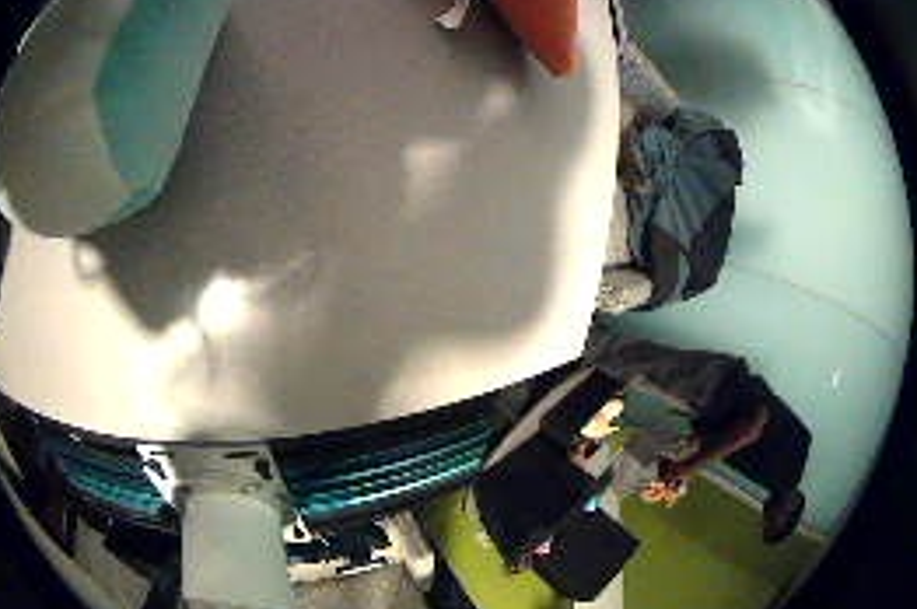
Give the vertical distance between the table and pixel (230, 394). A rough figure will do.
0 in.
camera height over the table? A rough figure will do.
5 in.
